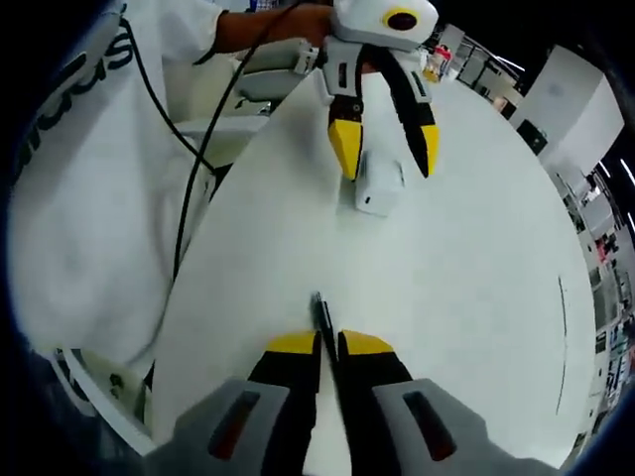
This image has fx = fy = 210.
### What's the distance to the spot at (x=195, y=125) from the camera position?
0.319 metres

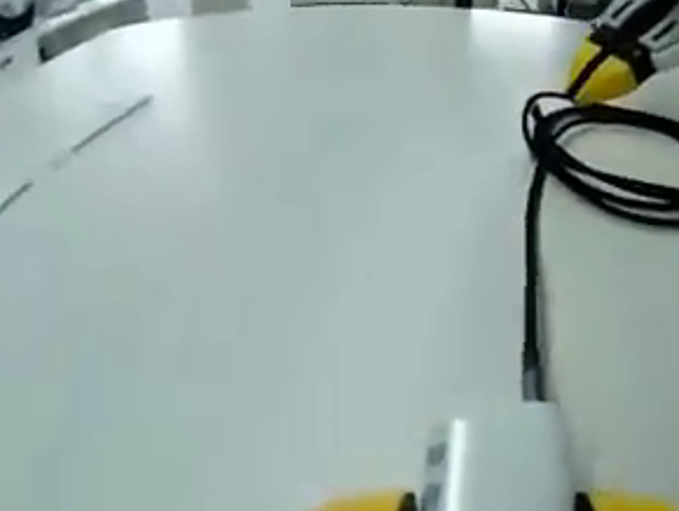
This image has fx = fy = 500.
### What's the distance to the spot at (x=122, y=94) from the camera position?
0.505 metres

